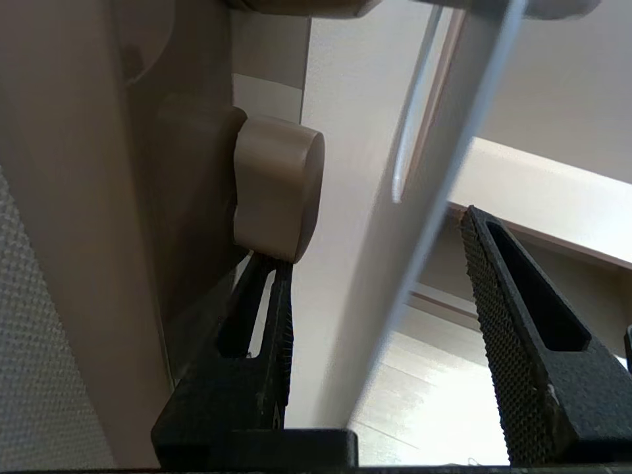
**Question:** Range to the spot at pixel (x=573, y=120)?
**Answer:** Depth: 112.0 cm.

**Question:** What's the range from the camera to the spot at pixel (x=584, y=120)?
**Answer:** About 110.8 cm from the camera.

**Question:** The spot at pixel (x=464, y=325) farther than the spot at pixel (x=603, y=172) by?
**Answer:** Roughly 23.6 cm.

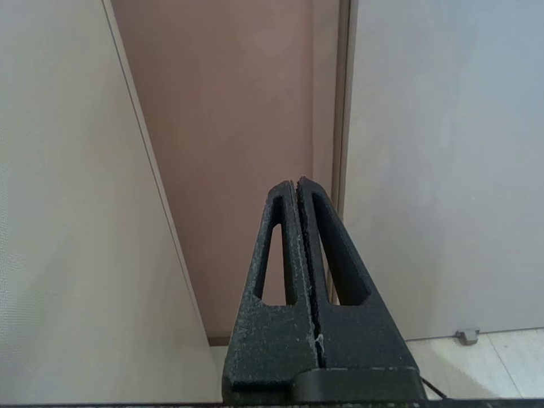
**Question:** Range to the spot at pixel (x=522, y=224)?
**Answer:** Depth: 66.7 cm.

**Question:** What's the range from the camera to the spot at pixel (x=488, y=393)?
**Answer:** About 77.4 cm from the camera.

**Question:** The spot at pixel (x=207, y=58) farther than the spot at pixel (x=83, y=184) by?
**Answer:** Roughly 22.2 cm.

